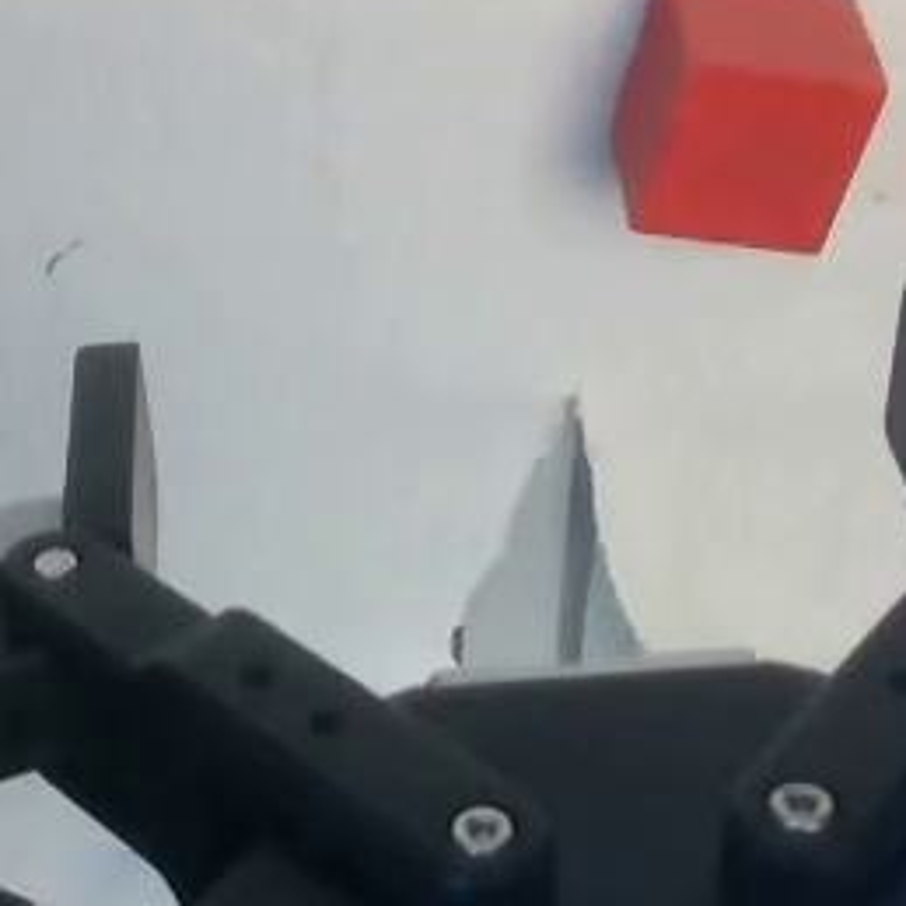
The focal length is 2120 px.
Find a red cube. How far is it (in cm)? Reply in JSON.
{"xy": [753, 92], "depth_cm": 50.4}
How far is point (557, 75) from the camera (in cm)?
55.7
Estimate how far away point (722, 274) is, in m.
0.600
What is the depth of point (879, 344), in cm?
61.5
